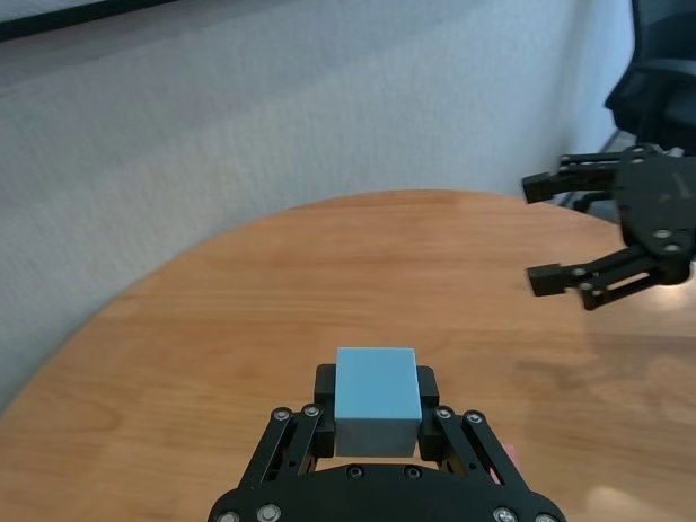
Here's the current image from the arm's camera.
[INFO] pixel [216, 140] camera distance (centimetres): 50.1
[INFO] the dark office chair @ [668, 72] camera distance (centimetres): 121.6
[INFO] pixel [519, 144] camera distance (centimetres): 123.6
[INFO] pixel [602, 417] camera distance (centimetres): 27.4
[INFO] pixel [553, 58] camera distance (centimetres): 124.5
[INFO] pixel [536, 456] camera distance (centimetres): 26.1
